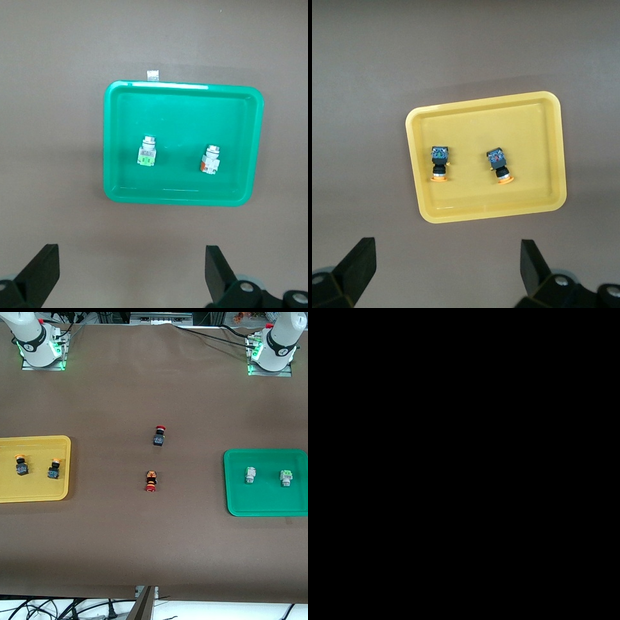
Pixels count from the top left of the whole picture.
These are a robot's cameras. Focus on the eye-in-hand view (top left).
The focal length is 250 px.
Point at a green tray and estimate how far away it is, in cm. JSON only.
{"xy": [183, 186], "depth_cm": 58.2}
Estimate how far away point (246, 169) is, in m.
0.554
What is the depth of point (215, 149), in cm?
54.3
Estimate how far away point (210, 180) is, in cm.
58.0
